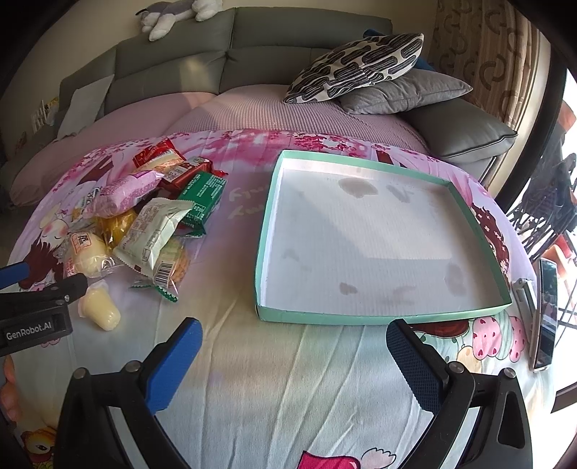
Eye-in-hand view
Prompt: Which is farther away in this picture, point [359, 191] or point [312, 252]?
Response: point [359, 191]

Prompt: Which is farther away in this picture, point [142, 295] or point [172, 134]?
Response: point [172, 134]

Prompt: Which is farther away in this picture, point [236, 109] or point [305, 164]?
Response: point [236, 109]

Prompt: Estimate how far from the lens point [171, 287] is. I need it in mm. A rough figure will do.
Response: 186 mm

